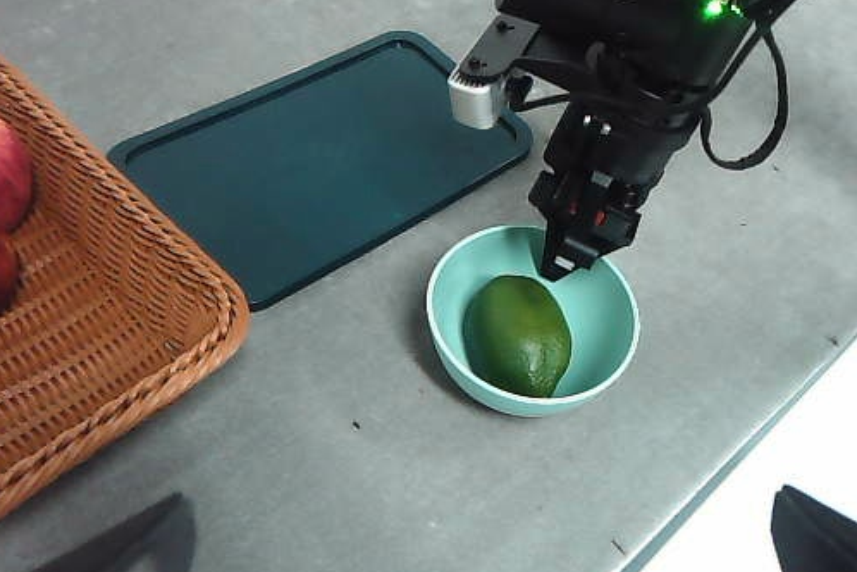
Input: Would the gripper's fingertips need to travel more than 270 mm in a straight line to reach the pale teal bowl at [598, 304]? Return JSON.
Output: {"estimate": true}
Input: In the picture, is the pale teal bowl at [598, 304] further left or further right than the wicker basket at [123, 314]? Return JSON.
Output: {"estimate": "right"}
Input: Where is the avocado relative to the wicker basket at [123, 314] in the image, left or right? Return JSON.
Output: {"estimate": "right"}
